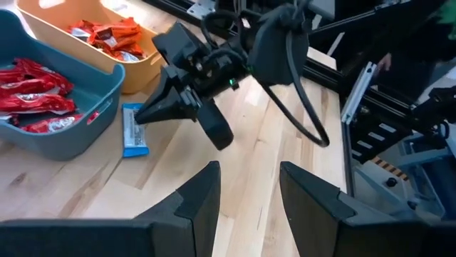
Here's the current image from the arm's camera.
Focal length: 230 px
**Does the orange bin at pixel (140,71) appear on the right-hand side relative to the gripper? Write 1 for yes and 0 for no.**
0

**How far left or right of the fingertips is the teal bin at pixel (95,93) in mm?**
219 mm left

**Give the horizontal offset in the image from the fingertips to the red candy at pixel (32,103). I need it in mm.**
269 mm left

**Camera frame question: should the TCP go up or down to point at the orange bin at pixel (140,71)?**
up

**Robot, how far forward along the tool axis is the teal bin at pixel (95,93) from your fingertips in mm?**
255 mm

